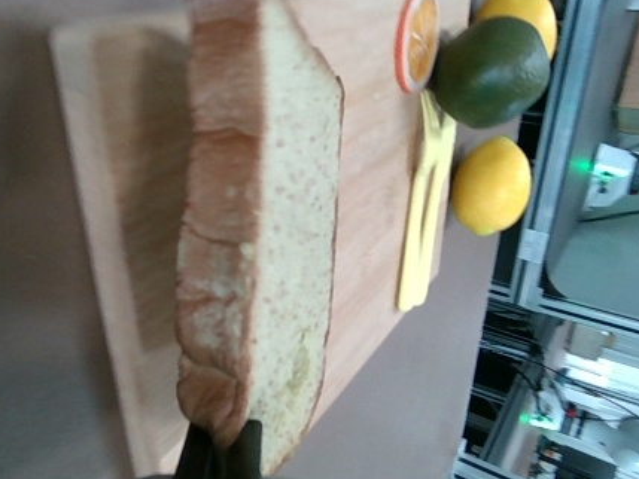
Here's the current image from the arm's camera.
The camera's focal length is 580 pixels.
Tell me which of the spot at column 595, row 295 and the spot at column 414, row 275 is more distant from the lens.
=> spot at column 595, row 295
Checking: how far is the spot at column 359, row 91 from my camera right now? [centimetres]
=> 29.6
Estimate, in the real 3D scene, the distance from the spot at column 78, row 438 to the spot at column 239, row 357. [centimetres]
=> 9.8
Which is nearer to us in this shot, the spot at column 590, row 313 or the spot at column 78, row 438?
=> spot at column 78, row 438
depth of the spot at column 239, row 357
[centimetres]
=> 14.3
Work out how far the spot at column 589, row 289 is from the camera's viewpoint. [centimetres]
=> 151.7
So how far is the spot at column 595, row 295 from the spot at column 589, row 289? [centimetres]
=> 2.7
